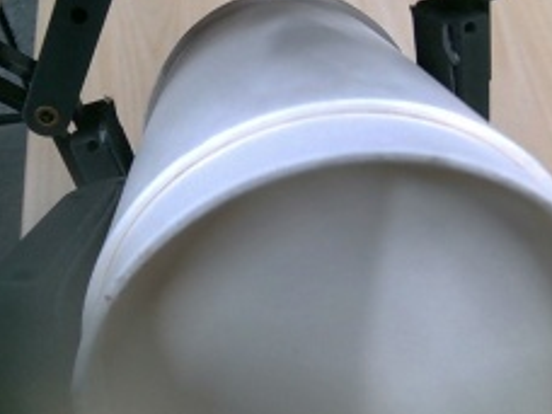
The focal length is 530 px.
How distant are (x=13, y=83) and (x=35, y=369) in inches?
2.82

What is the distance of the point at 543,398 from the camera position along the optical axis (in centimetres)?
7.6

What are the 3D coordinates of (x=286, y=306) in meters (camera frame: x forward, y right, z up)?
(0.069, 0.001, -0.013)

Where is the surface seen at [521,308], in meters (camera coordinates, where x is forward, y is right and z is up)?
(0.071, 0.032, -0.013)

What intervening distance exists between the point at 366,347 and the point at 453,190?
0.024 metres

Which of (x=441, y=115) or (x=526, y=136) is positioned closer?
(x=441, y=115)

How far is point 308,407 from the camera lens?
0.076 m

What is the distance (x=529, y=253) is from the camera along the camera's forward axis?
0.068 metres

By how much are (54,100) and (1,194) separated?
0.259 metres

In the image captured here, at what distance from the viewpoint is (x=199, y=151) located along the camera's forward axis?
0.062m

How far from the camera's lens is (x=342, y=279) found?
0.068m

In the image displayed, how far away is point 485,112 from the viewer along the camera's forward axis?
0.140 metres

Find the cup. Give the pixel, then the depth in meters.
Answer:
[354,253], 0.067 meters

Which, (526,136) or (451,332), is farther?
(526,136)

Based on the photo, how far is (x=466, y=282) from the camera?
6.9 cm

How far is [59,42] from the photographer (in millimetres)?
103

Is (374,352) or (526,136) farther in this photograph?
(526,136)

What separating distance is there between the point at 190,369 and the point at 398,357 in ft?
0.093
